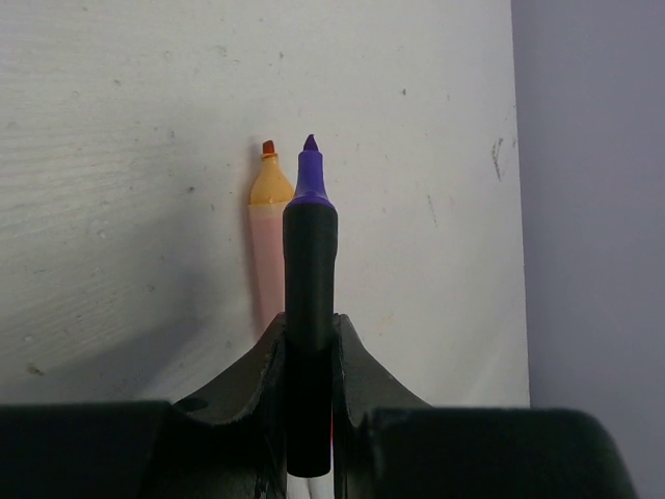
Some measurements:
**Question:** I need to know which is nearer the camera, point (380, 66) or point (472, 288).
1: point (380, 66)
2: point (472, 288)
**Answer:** 1

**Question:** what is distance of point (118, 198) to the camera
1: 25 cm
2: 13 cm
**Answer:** 2

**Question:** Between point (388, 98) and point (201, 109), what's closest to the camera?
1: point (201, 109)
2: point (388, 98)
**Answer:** 1

